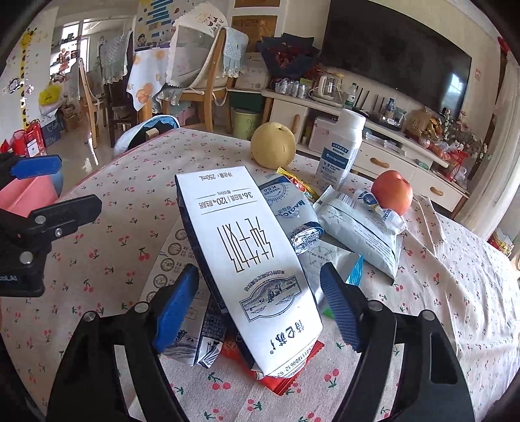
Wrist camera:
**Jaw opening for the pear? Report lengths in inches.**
3.1 inches.

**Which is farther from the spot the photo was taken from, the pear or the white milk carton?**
The pear.

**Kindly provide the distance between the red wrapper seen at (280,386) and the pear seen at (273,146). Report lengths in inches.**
12.2 inches.

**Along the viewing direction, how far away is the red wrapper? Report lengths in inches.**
4.2 inches.

